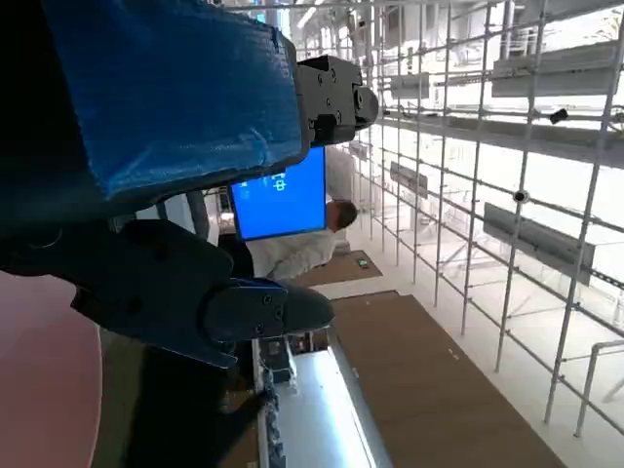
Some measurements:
**Question:** Need to know the nearer one: the point at <621, 96> or the point at <419, 115>.
**Answer:** The point at <621, 96> is closer.

**Question:** Can you tell me whether the point at <588, 64> or the point at <536, 380> is closer to the camera?
**Answer:** The nearer one is the point at <588, 64>.

**Question:** Tell me which of the point at <496, 284> and the point at <569, 231> is more distant from the lens.
**Answer:** The point at <496, 284> lies farther out.

**Question:** dist the point at <588, 64> to the point at <496, 284>? Round it.
**Answer:** About 5 feet, straight-line.

**Question:** Need depth of the point at <417, 417> from the camera. Round it.
**Answer:** The depth is 7 feet.

**Question:** How far is the point at <417, 417> away from the point at <621, 96>? Round it.
**Answer:** It comes to 7 feet.

